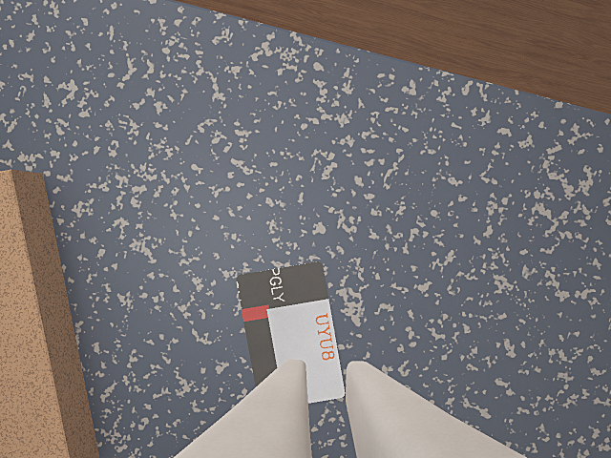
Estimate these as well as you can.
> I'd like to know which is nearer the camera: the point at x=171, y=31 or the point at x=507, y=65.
The point at x=171, y=31
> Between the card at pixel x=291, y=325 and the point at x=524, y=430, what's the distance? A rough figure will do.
About 16 centimetres
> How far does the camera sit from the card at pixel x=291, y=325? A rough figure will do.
About 28 centimetres
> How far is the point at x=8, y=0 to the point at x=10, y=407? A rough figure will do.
About 24 centimetres
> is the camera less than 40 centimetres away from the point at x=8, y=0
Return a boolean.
True
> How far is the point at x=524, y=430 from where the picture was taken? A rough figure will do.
About 28 centimetres
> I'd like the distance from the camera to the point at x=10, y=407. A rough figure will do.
About 25 centimetres
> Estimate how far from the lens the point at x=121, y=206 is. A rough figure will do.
About 28 centimetres
